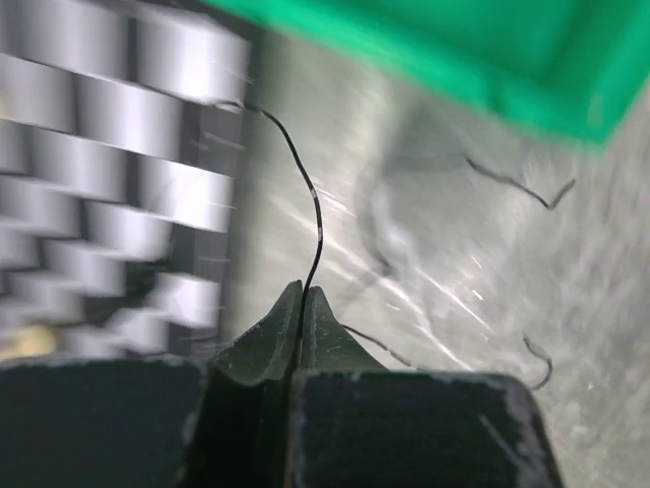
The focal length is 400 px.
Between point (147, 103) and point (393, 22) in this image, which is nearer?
point (393, 22)

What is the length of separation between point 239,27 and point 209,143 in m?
0.060

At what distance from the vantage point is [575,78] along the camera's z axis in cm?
16.2

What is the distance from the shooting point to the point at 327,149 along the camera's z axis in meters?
0.223

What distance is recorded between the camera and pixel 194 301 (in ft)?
0.849

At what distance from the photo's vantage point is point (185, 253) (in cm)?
24.6

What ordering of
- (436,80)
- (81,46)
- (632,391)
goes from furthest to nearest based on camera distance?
(632,391) > (81,46) > (436,80)

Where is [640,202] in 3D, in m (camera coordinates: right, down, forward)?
(0.158, -0.022, 0.196)

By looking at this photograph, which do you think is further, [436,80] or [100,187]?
[100,187]

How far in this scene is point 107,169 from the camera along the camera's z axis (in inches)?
9.32

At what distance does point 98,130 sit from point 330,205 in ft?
0.466

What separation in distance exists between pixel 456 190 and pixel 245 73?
0.412 ft

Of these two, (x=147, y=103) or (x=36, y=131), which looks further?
(x=36, y=131)

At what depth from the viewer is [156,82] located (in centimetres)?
21.0

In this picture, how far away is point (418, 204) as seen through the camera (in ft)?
0.730

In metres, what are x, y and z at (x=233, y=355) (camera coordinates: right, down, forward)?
(-0.019, 0.022, 0.082)

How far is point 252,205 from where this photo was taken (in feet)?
0.810

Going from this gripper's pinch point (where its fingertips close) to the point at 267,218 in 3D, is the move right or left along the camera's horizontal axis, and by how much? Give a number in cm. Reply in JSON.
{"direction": "left", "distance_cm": 2.9}

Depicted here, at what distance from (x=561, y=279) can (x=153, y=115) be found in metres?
0.242

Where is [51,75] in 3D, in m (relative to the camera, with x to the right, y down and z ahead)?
(-0.154, -0.097, 0.222)

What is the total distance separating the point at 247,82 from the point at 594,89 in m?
0.151

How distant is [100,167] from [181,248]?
0.068m

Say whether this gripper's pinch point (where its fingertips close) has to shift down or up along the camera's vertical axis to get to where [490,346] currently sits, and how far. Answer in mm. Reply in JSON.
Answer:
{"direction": "down", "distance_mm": 44}

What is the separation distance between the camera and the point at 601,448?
0.253 m

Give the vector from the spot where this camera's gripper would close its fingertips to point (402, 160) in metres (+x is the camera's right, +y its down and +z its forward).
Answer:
(0.049, -0.064, 0.066)

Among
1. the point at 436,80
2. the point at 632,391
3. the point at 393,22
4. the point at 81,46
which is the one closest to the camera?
the point at 436,80

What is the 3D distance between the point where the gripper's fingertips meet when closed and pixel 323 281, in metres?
0.106
